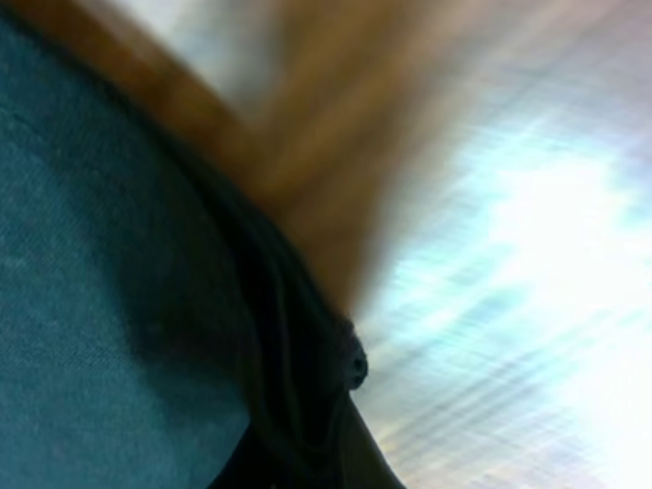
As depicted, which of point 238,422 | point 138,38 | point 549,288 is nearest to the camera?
point 138,38

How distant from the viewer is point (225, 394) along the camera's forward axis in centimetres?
9.8

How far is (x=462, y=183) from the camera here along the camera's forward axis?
70 mm

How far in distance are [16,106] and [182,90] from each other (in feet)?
0.09

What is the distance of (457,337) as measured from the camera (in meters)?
0.09

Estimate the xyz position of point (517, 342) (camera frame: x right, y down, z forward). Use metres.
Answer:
(0.037, 0.019, 0.089)

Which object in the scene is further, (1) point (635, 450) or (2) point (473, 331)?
(1) point (635, 450)

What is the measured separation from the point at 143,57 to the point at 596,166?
2.69 inches

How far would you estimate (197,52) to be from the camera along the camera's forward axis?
0.06 m

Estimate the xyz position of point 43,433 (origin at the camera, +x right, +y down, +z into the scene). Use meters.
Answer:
(-0.070, 0.047, 0.108)

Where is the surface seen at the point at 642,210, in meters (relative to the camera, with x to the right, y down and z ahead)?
(0.050, -0.005, 0.073)

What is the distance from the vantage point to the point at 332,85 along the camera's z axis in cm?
6.3

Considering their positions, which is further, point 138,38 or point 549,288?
point 549,288

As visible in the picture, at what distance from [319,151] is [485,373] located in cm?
5.8

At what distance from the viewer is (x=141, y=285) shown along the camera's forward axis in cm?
8.4

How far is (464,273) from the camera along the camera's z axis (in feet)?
0.26

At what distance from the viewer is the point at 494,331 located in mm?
88

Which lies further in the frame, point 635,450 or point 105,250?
point 635,450

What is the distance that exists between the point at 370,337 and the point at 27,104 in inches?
2.76

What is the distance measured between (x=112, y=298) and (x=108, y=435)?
0.145 feet

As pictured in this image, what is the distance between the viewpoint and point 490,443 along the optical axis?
4.22 inches

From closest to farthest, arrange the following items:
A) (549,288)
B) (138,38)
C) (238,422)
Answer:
(138,38)
(549,288)
(238,422)

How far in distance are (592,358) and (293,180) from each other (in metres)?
0.07
